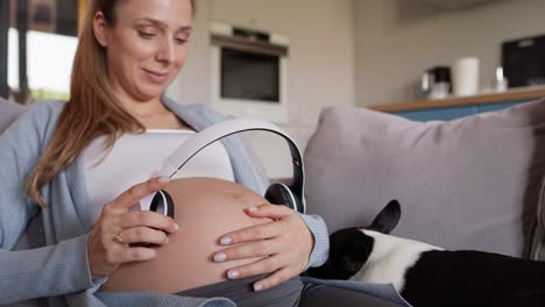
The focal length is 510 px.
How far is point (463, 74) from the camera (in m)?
3.557
